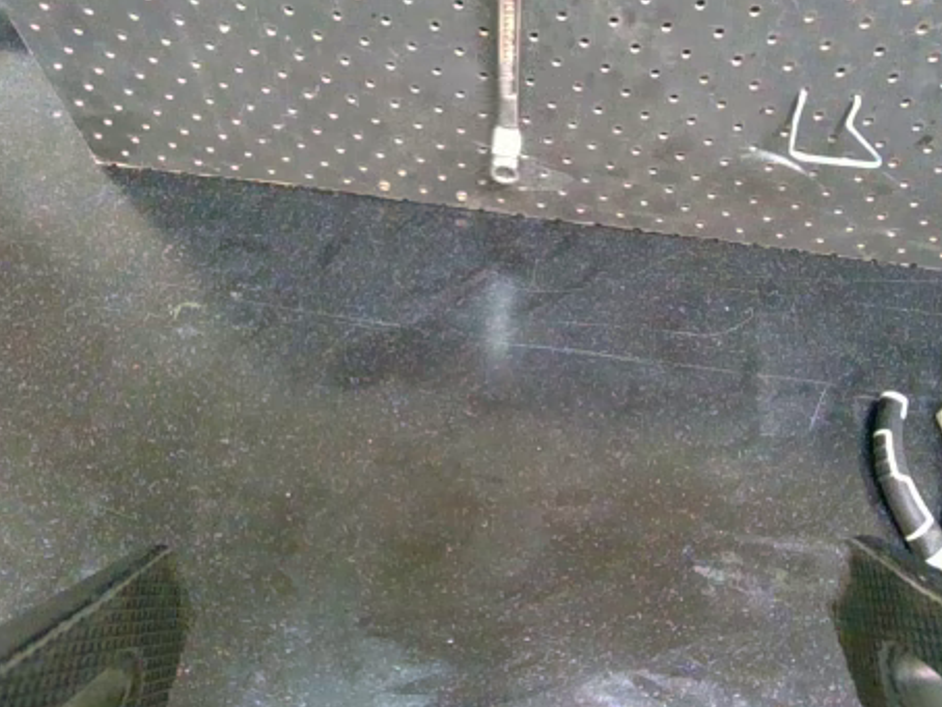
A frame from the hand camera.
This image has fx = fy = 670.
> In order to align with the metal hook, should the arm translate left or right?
From what I can see, right.
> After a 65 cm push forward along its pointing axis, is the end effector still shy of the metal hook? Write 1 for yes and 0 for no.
0
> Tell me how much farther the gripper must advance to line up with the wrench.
The wrench: 32 cm.
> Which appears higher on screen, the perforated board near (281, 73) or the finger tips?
The perforated board near (281, 73) is higher in the image.
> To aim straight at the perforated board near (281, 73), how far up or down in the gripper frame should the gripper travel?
Around 4 cm up, I think.
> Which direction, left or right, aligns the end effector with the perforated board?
My answer: left.
